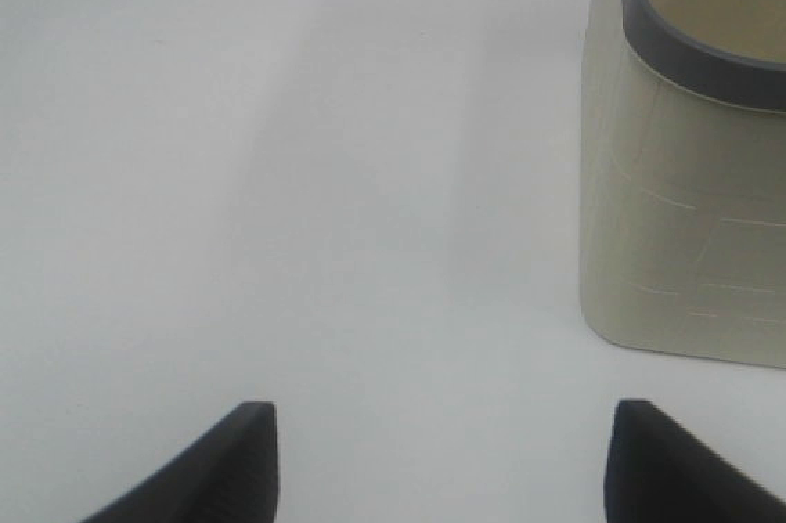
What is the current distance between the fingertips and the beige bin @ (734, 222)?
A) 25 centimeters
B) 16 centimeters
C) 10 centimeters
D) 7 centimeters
A
